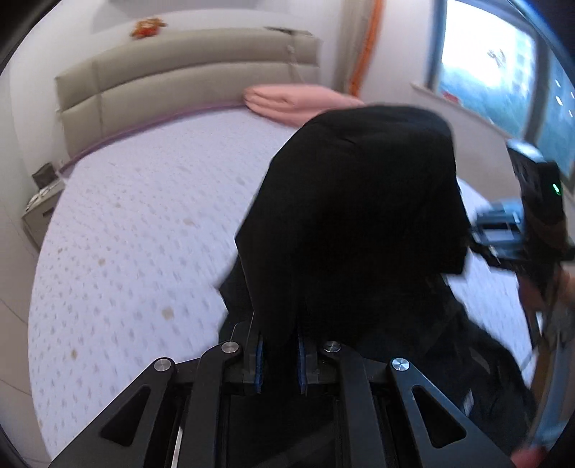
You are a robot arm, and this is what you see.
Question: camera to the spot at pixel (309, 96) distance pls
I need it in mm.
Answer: 996 mm

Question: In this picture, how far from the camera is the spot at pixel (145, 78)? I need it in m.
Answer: 0.843 m

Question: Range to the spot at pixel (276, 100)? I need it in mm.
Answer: 1023 mm

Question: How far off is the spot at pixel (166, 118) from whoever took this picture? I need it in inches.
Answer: 42.0 in

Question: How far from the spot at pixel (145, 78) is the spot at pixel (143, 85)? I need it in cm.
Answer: 4.5 cm

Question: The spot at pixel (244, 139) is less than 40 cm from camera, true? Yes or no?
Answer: no

